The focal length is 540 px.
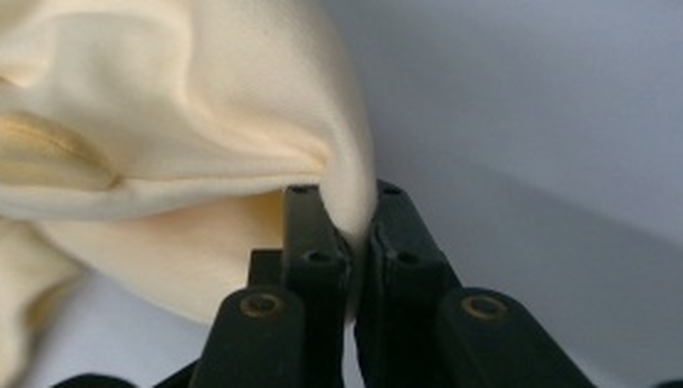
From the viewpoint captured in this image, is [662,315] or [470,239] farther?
[470,239]

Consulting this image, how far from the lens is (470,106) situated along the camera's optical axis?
0.490 feet

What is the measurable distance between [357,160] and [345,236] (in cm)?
1.4

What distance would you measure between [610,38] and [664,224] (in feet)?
0.160

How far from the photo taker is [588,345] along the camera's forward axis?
12.1cm

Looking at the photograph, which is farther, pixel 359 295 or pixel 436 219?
pixel 436 219

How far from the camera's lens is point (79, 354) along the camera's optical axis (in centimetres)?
18.2

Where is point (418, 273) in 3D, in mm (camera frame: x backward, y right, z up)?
(-76, 10, -11)

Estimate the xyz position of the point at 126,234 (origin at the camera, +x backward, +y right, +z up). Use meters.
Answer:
(-0.164, -0.068, -0.013)

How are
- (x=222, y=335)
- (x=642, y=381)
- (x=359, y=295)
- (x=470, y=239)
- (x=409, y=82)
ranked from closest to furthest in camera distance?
(x=222, y=335)
(x=359, y=295)
(x=642, y=381)
(x=470, y=239)
(x=409, y=82)

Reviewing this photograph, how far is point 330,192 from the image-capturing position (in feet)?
0.317

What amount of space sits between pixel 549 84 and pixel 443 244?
0.049 m

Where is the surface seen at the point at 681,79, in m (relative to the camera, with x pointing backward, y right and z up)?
(-0.130, 0.077, 0.026)

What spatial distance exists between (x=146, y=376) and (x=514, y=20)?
15.4 cm

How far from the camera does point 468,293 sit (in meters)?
0.075

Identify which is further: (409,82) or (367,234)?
(409,82)

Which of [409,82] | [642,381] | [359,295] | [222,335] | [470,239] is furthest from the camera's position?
[409,82]

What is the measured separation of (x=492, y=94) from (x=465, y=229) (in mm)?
38

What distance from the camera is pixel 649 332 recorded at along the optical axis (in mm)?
117

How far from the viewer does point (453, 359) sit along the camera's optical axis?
0.066m

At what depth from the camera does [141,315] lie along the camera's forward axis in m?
0.176

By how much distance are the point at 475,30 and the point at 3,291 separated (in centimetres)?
18.5

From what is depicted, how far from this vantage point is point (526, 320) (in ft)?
0.228
